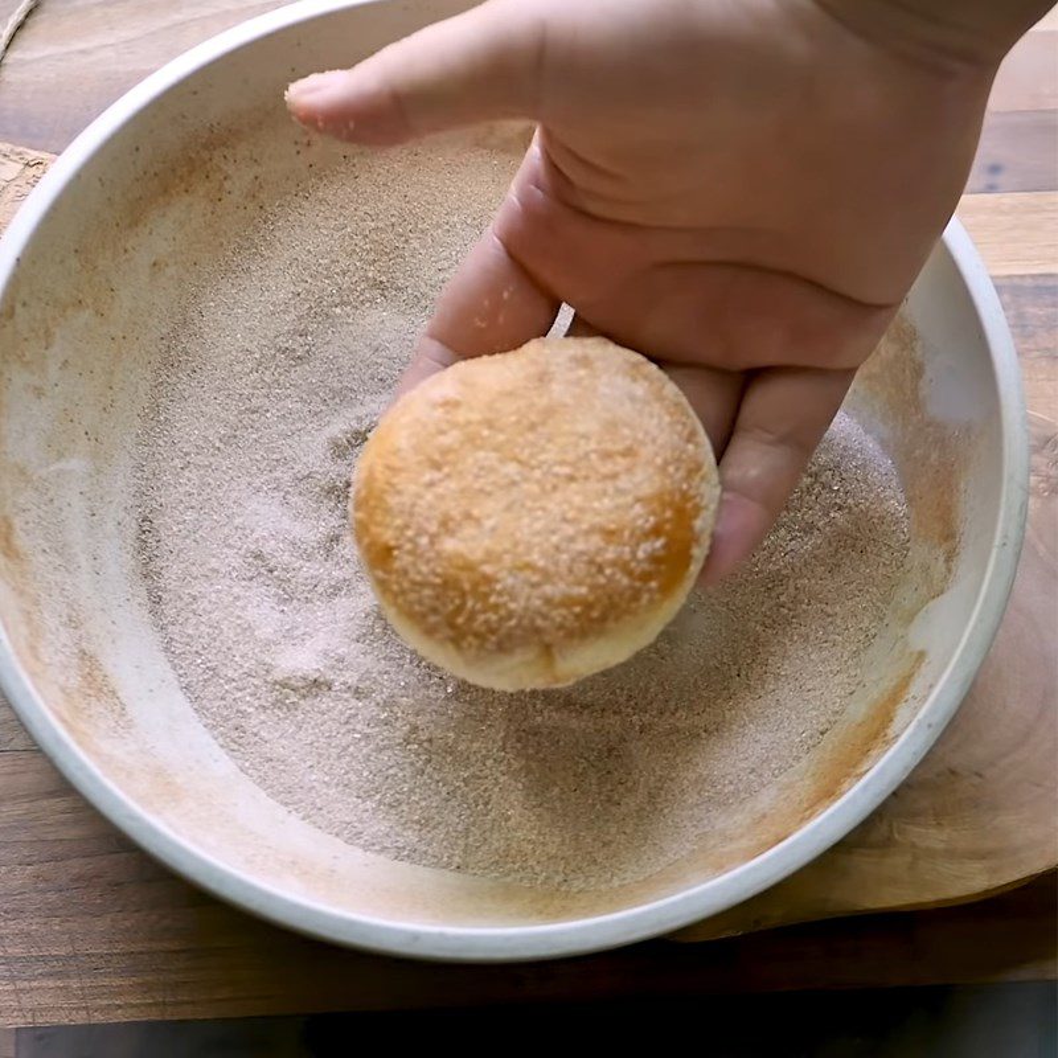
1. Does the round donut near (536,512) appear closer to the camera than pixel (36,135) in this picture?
Yes
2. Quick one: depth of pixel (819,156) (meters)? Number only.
0.360
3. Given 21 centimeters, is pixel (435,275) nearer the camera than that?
No
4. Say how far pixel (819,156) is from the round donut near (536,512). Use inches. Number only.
3.9
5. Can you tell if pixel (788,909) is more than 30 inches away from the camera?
No
